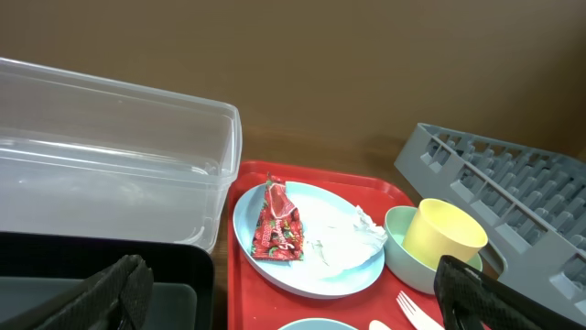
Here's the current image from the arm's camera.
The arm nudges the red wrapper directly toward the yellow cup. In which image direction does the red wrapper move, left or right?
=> Right
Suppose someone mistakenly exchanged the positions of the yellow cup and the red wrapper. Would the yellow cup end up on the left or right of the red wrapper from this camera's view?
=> Left
